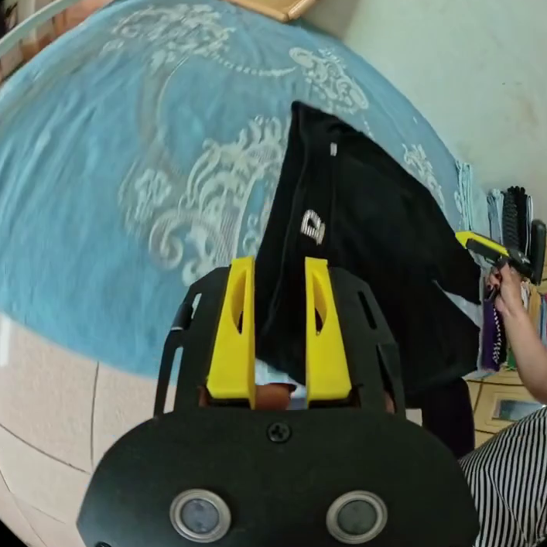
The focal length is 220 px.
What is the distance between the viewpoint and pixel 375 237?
407 mm

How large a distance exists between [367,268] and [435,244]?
1.213 feet

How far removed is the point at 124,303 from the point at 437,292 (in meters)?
0.735

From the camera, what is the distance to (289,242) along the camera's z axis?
32.1cm

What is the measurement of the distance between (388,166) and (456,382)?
85.8cm

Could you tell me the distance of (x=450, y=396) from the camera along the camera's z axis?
1.949 ft

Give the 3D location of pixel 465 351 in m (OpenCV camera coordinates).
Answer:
(0.781, 0.327, 0.643)

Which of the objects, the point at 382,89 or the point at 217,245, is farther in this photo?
the point at 382,89

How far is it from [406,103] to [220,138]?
0.998 meters

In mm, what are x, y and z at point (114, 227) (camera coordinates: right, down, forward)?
(-202, -57, 230)

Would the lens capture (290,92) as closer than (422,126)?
Yes

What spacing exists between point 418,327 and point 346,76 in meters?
0.815

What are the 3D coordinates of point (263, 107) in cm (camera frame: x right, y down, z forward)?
(-2.2, -33.1, 36.1)

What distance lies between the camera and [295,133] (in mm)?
373

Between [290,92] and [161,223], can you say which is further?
[290,92]

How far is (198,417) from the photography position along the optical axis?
0.167 feet

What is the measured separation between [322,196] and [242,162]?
5.88 inches

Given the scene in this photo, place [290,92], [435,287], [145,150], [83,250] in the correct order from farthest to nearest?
[435,287] > [290,92] > [145,150] > [83,250]

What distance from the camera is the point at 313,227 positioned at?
345 millimetres

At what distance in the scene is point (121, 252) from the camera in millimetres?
232

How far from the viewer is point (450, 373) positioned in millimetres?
564

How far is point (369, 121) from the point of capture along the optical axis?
20.78 inches

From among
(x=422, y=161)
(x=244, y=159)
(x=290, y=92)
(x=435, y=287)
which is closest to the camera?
(x=244, y=159)
